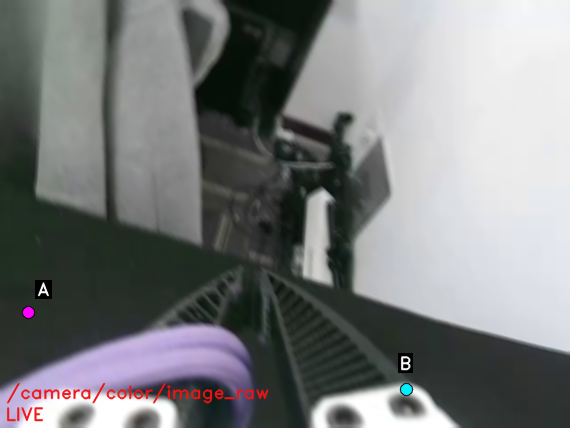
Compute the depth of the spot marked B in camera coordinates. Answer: ~79 millimetres
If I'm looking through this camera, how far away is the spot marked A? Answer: ~288 millimetres
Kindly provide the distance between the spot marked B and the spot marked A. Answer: ~299 millimetres
